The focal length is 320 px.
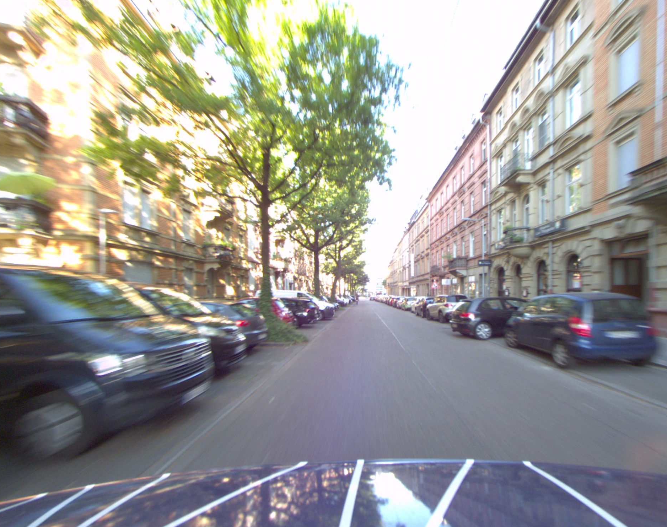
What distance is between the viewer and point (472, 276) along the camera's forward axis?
27599 millimetres

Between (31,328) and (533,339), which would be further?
(533,339)

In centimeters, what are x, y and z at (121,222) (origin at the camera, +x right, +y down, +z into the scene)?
(-885, -161, 1486)

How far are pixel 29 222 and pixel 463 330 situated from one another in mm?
14980

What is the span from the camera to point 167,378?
141 inches

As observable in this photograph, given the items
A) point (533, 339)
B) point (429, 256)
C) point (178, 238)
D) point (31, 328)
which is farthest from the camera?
point (429, 256)

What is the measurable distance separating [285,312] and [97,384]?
10.1 meters

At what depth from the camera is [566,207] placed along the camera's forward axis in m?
14.9

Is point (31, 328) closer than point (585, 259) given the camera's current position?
Yes

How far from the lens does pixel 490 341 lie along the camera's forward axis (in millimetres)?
10633

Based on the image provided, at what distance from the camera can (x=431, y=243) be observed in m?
44.8

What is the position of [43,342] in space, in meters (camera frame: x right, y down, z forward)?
(-2.70, 0.76, 3.24)

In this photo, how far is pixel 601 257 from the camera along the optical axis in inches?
480

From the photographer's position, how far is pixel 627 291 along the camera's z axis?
39.1ft

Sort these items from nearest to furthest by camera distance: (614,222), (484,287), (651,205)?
(651,205), (614,222), (484,287)

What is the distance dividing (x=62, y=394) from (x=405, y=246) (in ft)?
240

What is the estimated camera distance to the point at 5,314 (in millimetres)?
3296

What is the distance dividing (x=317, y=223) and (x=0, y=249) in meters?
14.1

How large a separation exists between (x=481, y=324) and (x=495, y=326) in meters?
1.48

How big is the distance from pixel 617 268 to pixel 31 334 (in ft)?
55.3

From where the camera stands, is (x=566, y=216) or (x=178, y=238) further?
(x=178, y=238)

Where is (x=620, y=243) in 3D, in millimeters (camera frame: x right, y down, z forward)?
(11124, -775, 11660)

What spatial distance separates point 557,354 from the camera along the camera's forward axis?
6.35m
